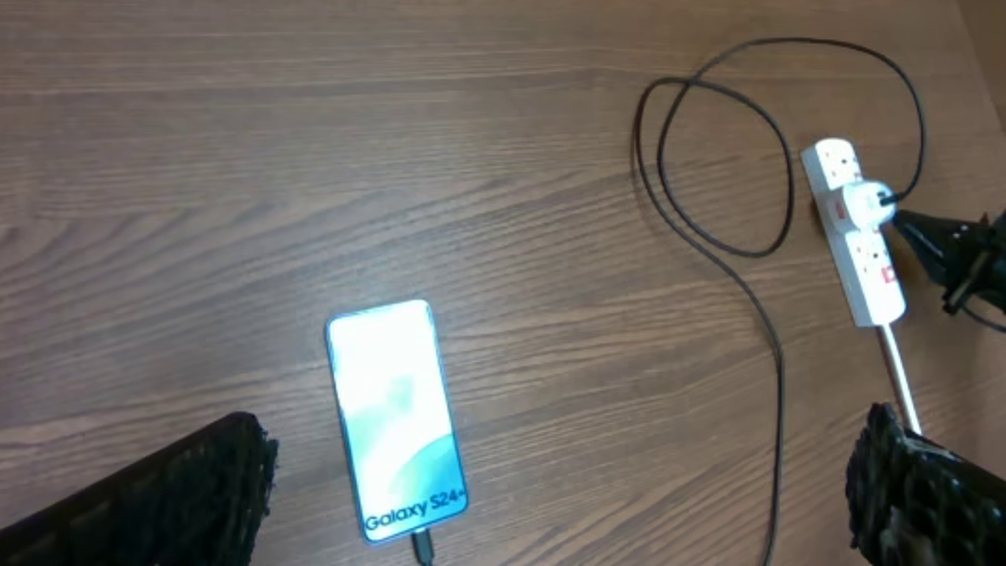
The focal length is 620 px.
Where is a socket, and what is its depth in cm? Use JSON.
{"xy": [846, 195], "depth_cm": 63.1}
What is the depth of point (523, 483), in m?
0.47
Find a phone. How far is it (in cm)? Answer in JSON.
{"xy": [389, 387], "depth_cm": 44.4}
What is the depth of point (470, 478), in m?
0.46
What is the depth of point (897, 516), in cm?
8.7
